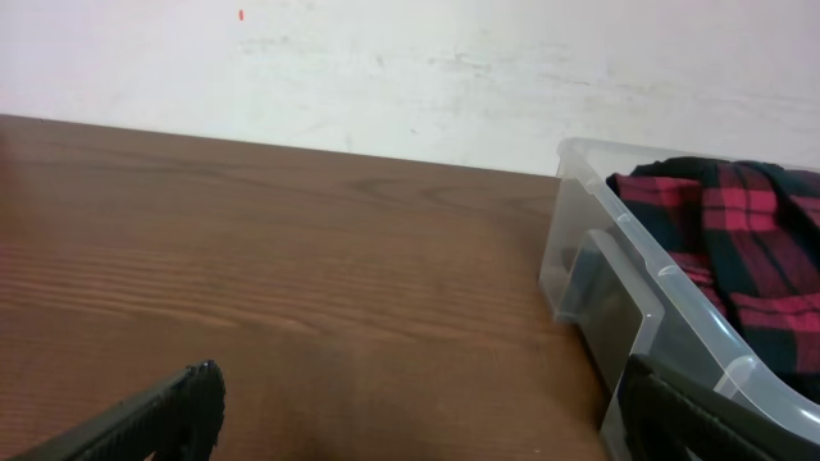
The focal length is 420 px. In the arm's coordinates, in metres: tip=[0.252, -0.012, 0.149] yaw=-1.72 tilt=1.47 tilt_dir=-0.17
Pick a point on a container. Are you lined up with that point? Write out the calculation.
Container: at (602, 247)
Going straight down, the gripper lands: below the picture
Gap right in the picture ≈ 0.140 m
Gap up in the picture ≈ 0.172 m
Picture right, in the arm's axes = (cos(yaw), sin(yaw)) = (cos(-1.72), sin(-1.72)) = (-0.149, -0.989)
Picture up, in the arm's axes = (-sin(yaw), cos(yaw)) = (0.989, -0.149)
Move = gap right * picture right + gap up * picture up = 0.140 * (-0.149, -0.989) + 0.172 * (0.989, -0.149) = (0.149, -0.164) m
Goal = tip + move = (0.252, -0.012) + (0.149, -0.164) = (0.401, -0.176) m
Distance to move = sqrt(0.149^2 + (-0.164)^2) = 0.222 m
Lined up (within 0.02 m)? 0.222 >= 0.02, so no
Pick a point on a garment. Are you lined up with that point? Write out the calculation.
Garment: at (727, 213)
Going straight down, the gripper lands: below the picture
Gap right in the picture ≈ 0.203 m
Gap up in the picture ≈ 0.163 m
Picture right, in the arm's axes = (cos(yaw), sin(yaw)) = (cos(-1.72), sin(-1.72)) = (-0.149, -0.989)
Picture up, in the arm's axes = (-sin(yaw), cos(yaw)) = (0.989, -0.149)
Move = gap right * picture right + gap up * picture up = 0.203 * (-0.149, -0.989) + 0.163 * (0.989, -0.149) = (0.131, -0.225) m
Goal = tip + move = (0.252, -0.012) + (0.131, -0.225) = (0.383, -0.237) m
Distance to move = sqrt(0.131^2 + (-0.225)^2) = 0.260 m
Lined up (within 0.02 m)? 0.260 >= 0.02, so no
